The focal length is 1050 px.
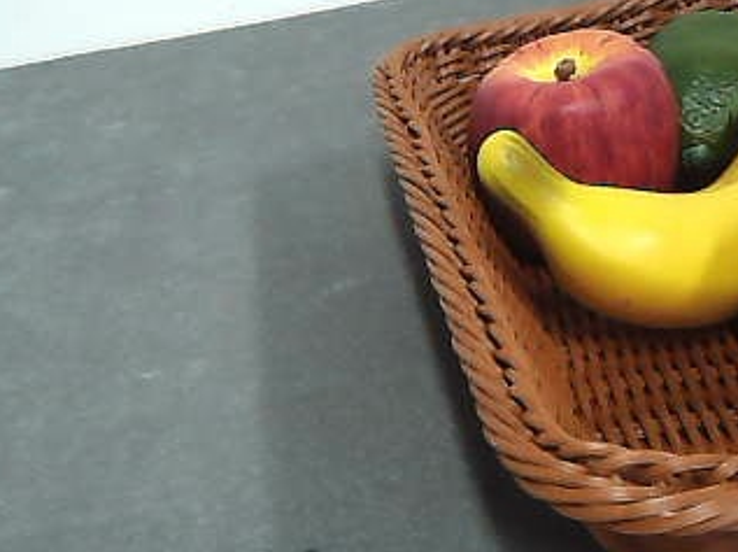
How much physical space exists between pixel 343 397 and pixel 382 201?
140 millimetres

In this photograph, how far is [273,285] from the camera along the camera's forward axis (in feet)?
1.349

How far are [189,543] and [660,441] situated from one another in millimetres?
133

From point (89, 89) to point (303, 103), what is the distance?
155mm

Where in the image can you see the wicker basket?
(622, 448)

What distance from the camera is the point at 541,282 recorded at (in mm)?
360

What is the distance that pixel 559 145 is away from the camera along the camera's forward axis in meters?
0.338

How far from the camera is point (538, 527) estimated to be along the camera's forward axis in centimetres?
28.2

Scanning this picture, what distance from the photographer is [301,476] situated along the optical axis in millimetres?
311

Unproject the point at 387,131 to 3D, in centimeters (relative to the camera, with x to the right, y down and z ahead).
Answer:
(0.6, -5.1, 37.8)

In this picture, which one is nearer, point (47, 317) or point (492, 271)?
point (492, 271)

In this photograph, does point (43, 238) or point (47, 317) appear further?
point (43, 238)

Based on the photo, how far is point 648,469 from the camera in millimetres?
208

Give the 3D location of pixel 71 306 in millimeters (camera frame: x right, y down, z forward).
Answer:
(-119, 12, 415)

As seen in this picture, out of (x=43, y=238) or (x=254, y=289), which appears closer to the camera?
(x=254, y=289)

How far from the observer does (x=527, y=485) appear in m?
0.216

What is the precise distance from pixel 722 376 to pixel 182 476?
0.529ft

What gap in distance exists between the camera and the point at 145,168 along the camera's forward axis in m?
0.527
